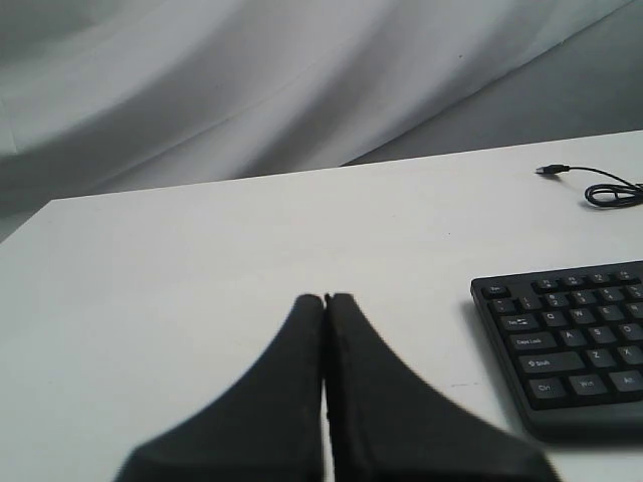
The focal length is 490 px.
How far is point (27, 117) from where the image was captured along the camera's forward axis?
891 mm

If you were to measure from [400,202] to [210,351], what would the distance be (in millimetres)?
277

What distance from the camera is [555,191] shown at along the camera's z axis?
1.769ft

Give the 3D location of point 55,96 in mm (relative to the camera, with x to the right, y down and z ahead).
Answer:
(-466, -216, 883)

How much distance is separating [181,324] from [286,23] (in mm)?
612

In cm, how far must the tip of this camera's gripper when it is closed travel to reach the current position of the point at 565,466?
22.9

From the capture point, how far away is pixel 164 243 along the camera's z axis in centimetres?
56.4

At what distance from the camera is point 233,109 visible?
0.932m

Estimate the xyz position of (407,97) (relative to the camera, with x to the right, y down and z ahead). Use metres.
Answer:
(0.165, -0.228, 0.933)

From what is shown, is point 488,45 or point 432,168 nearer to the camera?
point 432,168

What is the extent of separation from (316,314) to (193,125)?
0.887 meters

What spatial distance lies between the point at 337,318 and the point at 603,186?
0.503 metres

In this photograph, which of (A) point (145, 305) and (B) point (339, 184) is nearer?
(A) point (145, 305)

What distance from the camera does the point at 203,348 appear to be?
40.2 cm

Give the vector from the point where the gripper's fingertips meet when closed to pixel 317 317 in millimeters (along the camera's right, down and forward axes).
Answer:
(-2, -10, -13)

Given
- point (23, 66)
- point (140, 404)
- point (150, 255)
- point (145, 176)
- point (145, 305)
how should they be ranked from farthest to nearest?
1. point (145, 176)
2. point (23, 66)
3. point (150, 255)
4. point (145, 305)
5. point (140, 404)

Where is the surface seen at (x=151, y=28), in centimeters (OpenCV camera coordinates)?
(-28.7, -32.5, 85.2)

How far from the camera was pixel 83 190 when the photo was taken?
976 mm

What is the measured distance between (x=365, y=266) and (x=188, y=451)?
415 millimetres

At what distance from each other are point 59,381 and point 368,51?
713mm

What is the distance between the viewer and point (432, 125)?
0.967m

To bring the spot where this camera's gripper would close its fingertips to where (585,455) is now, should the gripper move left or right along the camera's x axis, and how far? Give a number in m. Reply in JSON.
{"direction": "right", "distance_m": 0.146}

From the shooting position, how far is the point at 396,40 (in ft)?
2.884

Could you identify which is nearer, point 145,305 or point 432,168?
point 145,305

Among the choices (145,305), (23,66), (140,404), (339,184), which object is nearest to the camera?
(140,404)

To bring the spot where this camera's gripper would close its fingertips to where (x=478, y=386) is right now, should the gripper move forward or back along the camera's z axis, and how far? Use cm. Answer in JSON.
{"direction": "forward", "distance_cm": 21.0}

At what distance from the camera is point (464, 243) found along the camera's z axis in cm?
47.8
